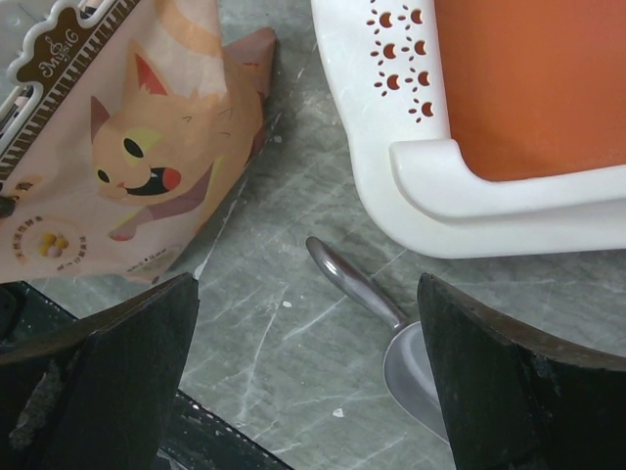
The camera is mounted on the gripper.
Which side of the grey metal scoop near (x=409, y=381) is its far side from the gripper, left or right, as the camera sees it?
right
If the image were rotated by four quarter turns, would the grey metal scoop near (x=409, y=381) sit on the right or left?
right
